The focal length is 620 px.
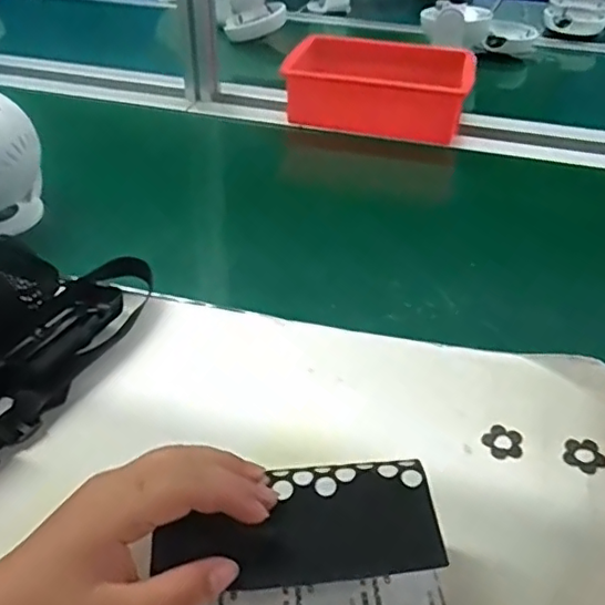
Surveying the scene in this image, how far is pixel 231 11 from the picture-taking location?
1.12 metres

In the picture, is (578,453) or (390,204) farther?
(390,204)

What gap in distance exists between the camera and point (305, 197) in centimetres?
95.7

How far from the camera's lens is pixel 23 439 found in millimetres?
399

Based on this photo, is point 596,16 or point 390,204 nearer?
point 390,204

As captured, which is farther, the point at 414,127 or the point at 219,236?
the point at 219,236

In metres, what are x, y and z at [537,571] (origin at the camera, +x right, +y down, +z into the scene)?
(0.129, 0.147, 0.339)

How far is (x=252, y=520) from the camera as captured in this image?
27.4 cm

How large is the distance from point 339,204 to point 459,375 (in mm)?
534

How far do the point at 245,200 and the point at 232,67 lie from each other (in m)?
0.34

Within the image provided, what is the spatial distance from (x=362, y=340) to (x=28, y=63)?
0.78 m

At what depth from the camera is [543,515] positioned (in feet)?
1.22

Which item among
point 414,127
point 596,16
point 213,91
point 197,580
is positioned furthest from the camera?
point 596,16

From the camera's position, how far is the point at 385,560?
285 mm

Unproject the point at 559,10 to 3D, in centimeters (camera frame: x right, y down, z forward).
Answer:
(51.0, -58.1, 123.2)

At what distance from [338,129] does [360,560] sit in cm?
65.4

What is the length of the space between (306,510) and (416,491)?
5.5 cm

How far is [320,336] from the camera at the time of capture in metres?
0.50

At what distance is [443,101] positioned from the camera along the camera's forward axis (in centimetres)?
78.2

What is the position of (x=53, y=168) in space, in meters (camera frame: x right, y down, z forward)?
(-0.365, -0.196, 0.910)

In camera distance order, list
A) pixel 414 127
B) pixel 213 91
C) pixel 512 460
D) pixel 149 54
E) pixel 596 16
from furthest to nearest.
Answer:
pixel 149 54 → pixel 596 16 → pixel 213 91 → pixel 414 127 → pixel 512 460

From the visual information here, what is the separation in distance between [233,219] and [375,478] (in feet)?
2.35

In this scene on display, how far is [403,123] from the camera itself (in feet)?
2.66
